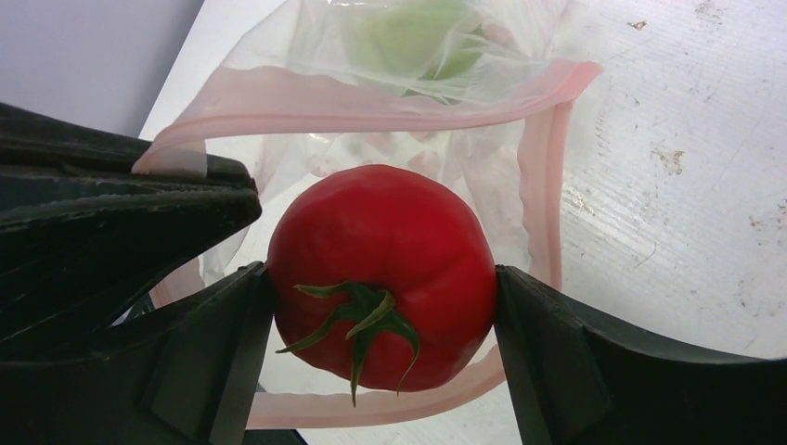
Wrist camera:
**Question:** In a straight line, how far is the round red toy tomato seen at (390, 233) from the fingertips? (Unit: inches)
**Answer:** 1.6 in

